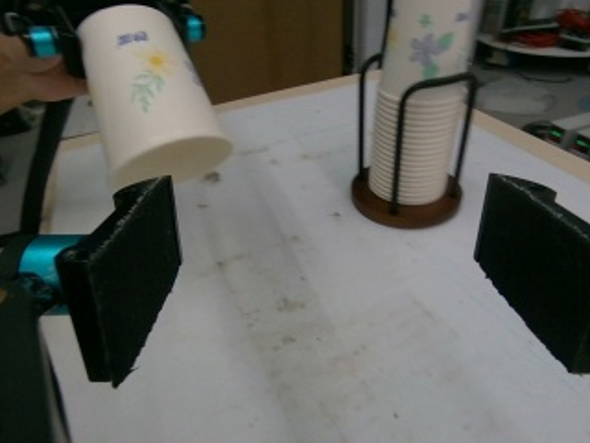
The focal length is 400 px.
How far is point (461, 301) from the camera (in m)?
0.290
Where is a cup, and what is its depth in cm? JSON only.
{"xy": [165, 139], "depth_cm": 17.9}
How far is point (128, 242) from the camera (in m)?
0.078
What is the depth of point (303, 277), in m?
0.319
